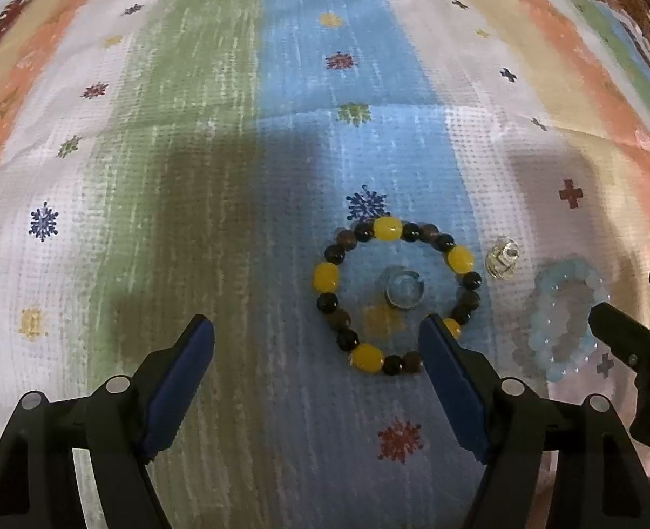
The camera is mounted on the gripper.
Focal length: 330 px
what is the distance from camera to the surface at column 452, row 168 minus the distance to the surface at column 493, row 353
Give it in centimetres. Digits only. 2.9
what is the distance from camera to the surface at column 381, row 35 minus the distance to the surface at column 119, row 152
Give it in centimetres. Digits only. 4.8
what is the distance from camera to the surface at column 330, row 170 minus the distance to the surface at column 456, row 403
Give it in centimetres. Digits only. 8.6
From the surface at column 119, row 152, how far is the surface at column 493, row 353 in centimetres? Digits only. 23.4
what depth is the surface at column 244, row 142 at
Give it in centimetres. Digits only. 17.1
